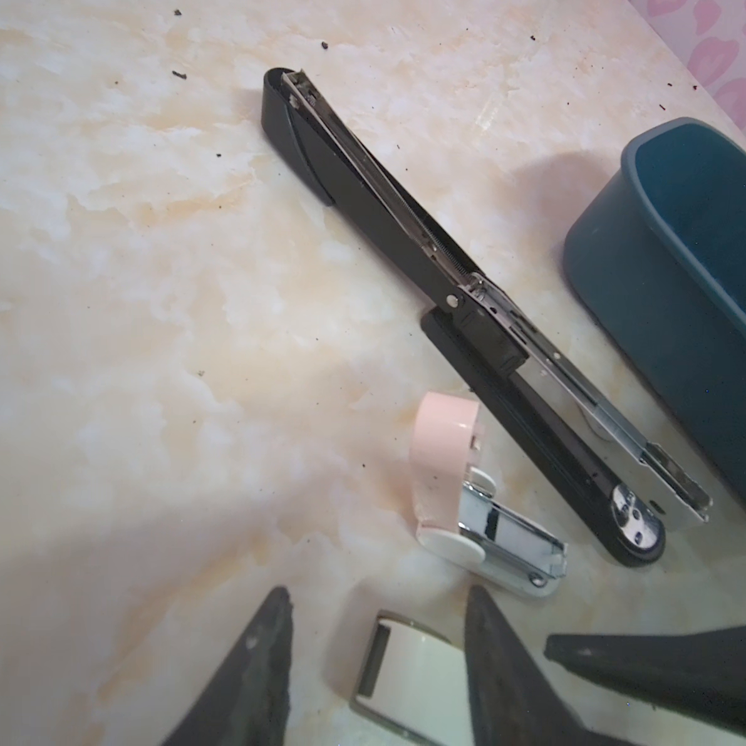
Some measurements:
Prompt: Could you estimate how far the dark teal plastic tray at <636, 287> is from the camera in mm?
Response: 228 mm

Prompt: Is the dark teal plastic tray at <636, 287> left or right of the robot hand?
Response: Right

Prompt: Along the approach direction, how far is the long black stapler at <362, 183> past the fingertips in mm?
Response: 155 mm

Prompt: For the hand to aim right at the dark teal plastic tray at <636, 287>, up or down according to its camera?
Response: Up

Prompt: What's the end-effector-frame vertical offset between the gripper's line and the long black stapler at <362, 183> in mm?
Response: Up 72 mm

